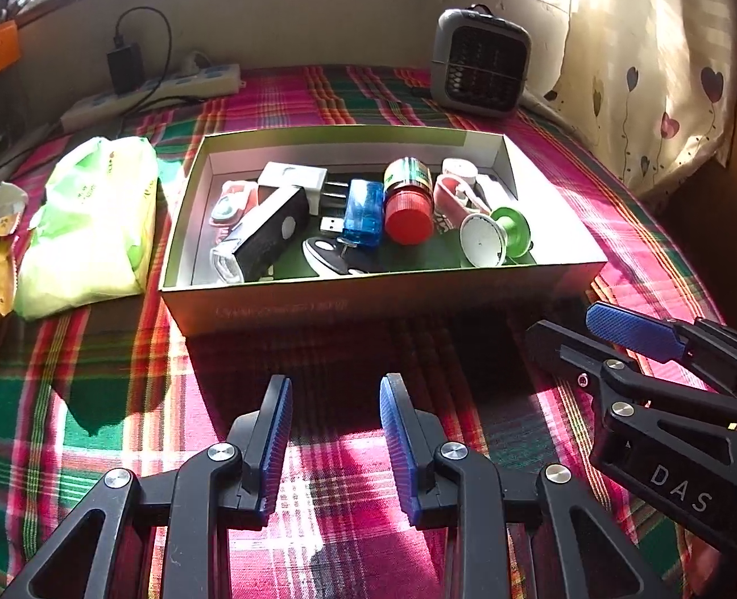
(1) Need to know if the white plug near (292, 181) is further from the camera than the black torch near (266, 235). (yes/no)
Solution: Yes
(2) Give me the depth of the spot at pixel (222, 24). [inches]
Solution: 14.1 in
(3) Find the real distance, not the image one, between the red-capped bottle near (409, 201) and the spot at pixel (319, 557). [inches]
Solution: 7.0 in
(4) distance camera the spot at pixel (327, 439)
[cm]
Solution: 13.6 cm
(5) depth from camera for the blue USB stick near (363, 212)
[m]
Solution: 0.199 m
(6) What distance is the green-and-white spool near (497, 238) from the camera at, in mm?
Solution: 181 mm
